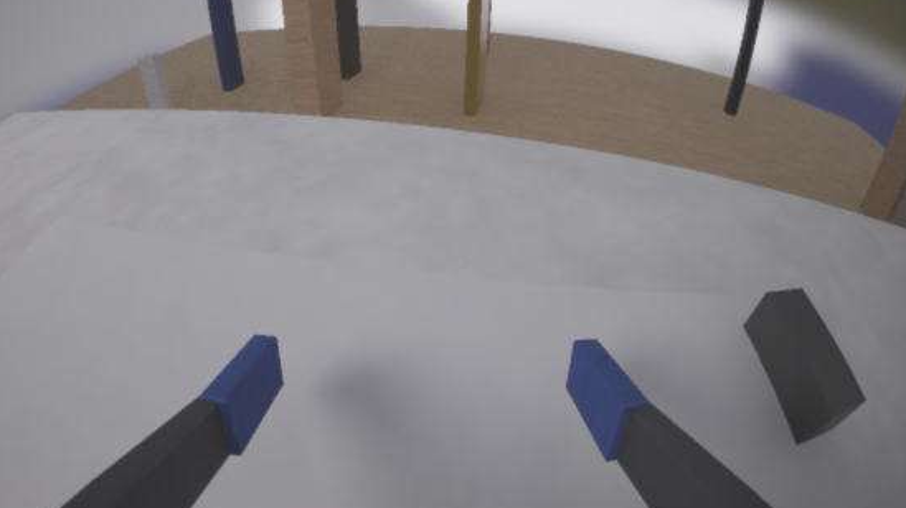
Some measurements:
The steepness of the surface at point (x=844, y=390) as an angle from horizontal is 0°.
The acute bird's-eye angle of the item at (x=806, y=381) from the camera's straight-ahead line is 3°.
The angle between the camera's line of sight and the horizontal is 42°.
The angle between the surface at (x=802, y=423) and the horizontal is 90°.
